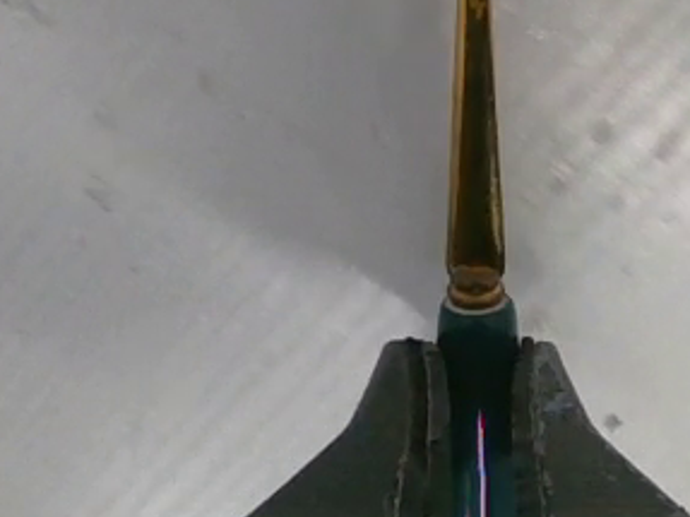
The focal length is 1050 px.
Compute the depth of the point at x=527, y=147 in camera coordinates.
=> 16.3 cm
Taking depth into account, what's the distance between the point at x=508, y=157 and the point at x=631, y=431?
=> 6.0 cm
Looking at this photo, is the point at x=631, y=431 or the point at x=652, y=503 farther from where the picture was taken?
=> the point at x=631, y=431
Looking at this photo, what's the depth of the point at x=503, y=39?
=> 15.6 cm
